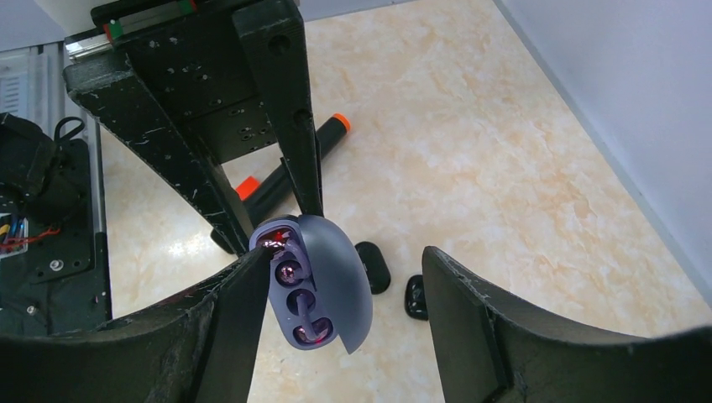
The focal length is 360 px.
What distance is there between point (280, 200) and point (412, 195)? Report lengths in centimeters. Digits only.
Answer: 17.9
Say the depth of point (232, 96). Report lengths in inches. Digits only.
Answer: 6.1
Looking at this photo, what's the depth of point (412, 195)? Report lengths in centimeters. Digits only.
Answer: 50.3
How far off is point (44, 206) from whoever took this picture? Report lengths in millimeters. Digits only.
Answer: 423
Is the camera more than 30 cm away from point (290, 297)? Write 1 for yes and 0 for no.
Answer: 0
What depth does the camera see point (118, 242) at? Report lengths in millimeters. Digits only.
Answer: 459
